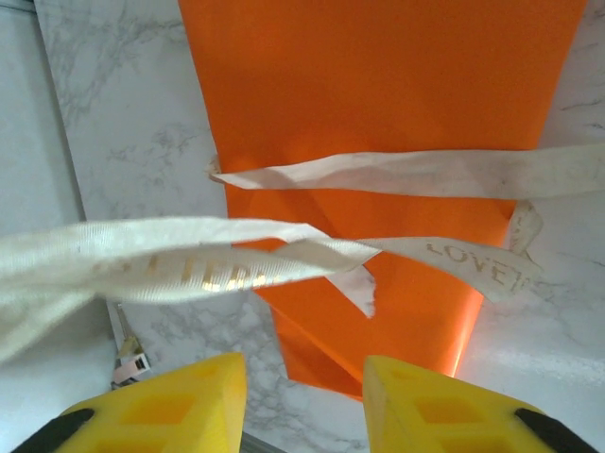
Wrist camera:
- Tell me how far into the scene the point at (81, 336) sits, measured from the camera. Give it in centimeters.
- 70.0 cm
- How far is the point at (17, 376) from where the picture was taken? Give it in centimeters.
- 62.3 cm
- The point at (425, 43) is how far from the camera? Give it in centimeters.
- 19.4 cm
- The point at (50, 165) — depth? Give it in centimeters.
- 68.3 cm
